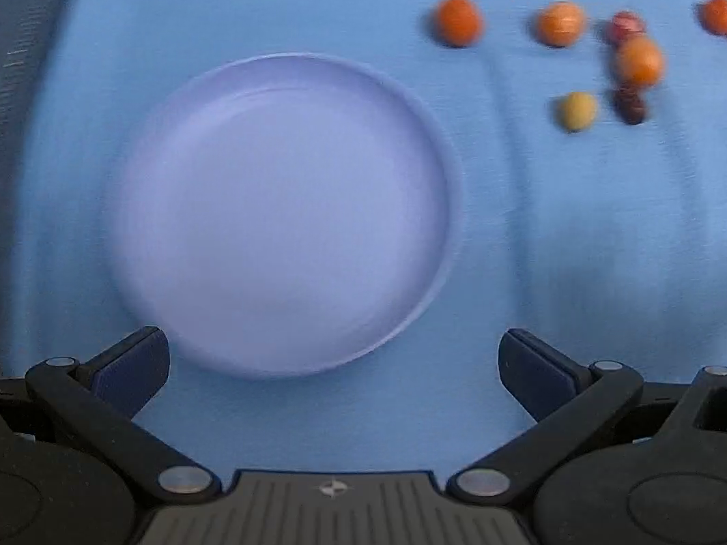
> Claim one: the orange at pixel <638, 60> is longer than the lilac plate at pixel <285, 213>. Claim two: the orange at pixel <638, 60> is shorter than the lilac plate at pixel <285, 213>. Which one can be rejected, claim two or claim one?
claim one
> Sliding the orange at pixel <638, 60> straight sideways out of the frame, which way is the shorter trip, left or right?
right
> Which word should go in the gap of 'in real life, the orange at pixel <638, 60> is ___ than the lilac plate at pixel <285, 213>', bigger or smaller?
smaller
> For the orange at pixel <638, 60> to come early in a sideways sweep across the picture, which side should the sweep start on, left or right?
right
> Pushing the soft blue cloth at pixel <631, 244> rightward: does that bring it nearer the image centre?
no
